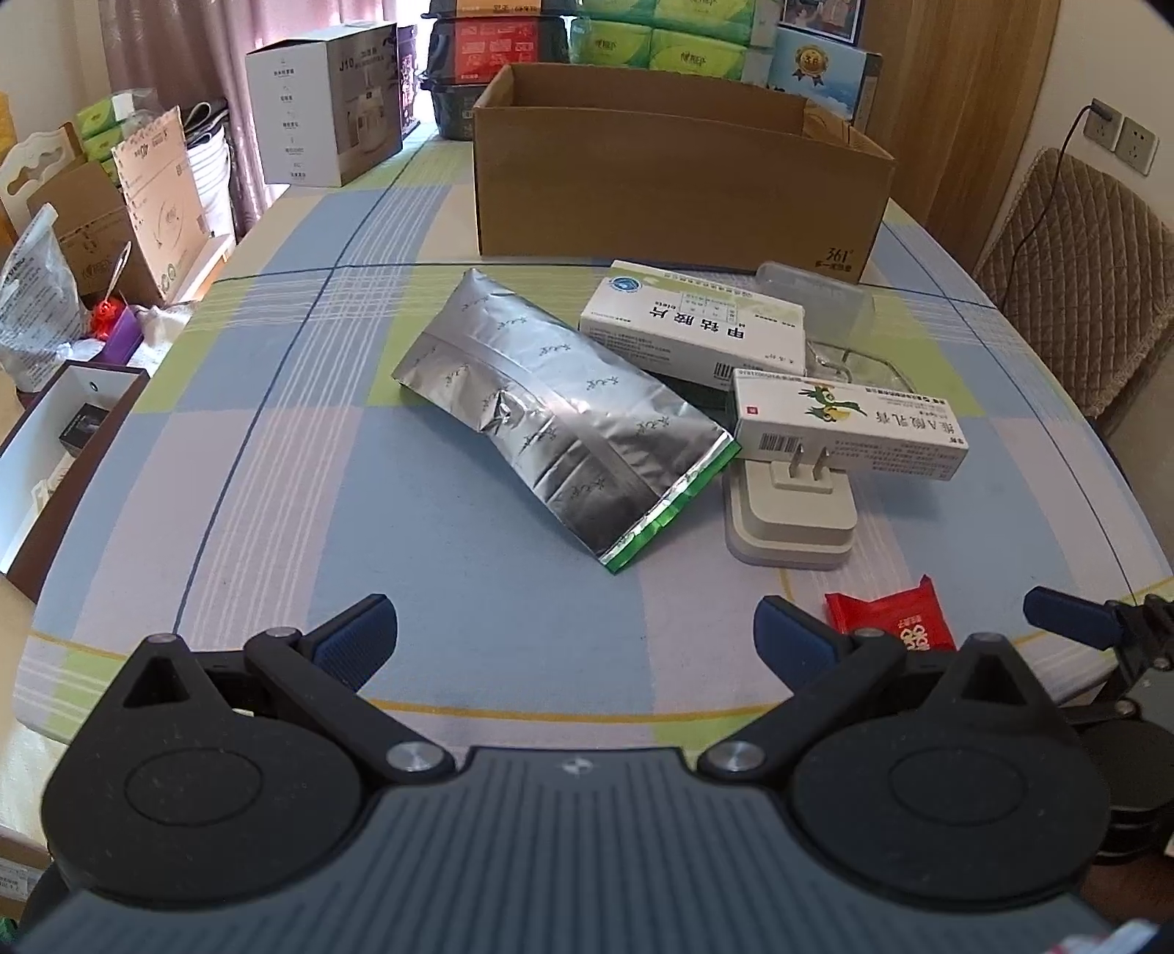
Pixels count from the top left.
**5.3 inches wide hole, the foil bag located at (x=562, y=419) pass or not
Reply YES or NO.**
YES

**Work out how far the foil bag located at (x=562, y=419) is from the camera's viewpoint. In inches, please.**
It's 9.6 inches away.

